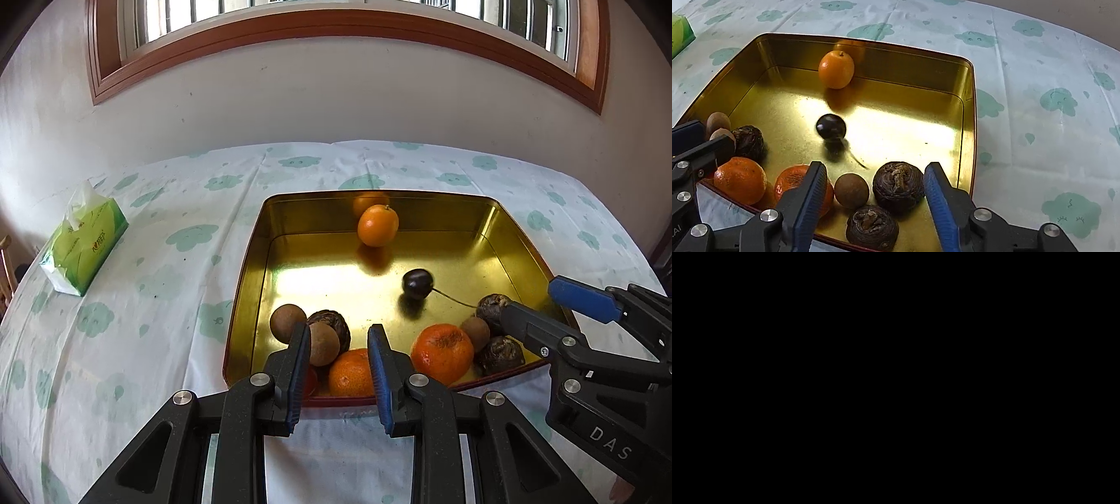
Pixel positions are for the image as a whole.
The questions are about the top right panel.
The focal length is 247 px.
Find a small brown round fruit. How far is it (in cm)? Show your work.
Location: (851, 190)
Endpoints: (835, 198), (867, 183)
Apparent span = sqrt((867 - 835)**2 + (198 - 183)**2) = 35 px
Actual span ~ 2.4 cm
Distance = focal length * actual span / apparent span = 247 * 2.4 / 35 = 16.9 cm
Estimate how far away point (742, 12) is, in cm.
43.6
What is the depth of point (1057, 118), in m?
0.223
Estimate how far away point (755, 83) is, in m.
0.271
